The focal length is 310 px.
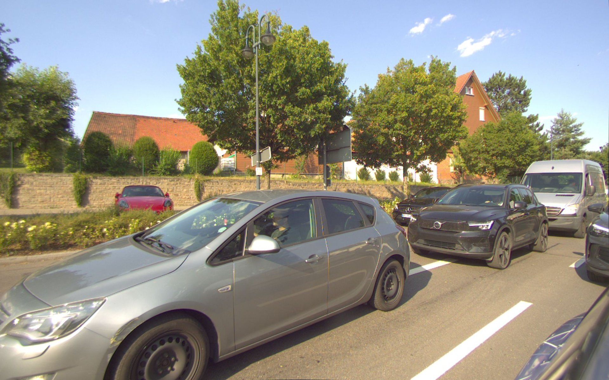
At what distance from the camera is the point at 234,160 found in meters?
26.2

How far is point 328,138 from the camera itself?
1399cm

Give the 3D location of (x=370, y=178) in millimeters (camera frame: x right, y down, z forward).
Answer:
(6898, -766, 30962)

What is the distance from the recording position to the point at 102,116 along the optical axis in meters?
39.2

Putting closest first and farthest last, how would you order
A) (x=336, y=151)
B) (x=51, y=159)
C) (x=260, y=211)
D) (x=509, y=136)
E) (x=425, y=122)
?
(x=260, y=211), (x=336, y=151), (x=425, y=122), (x=51, y=159), (x=509, y=136)

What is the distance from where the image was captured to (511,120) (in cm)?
2281

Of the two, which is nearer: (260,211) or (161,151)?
(260,211)

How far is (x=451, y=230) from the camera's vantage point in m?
6.04

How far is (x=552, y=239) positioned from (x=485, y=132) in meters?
16.5

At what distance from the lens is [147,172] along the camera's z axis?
2156 centimetres

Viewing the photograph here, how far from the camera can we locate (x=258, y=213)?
279cm

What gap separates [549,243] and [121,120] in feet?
143

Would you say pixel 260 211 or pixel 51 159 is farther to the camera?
pixel 51 159

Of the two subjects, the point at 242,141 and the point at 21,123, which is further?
the point at 21,123

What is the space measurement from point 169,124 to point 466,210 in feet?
138

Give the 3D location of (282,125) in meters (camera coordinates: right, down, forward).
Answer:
(-0.73, -2.40, 12.93)

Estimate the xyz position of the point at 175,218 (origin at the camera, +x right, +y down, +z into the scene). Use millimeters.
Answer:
(-1387, 337, 3488)

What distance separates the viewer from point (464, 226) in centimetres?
591

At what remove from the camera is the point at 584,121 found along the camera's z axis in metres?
40.6

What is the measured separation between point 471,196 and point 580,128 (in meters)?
47.0

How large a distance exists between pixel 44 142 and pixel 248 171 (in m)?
13.5

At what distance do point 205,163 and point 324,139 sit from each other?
11.5 metres

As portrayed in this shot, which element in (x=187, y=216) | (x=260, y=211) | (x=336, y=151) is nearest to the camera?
(x=260, y=211)
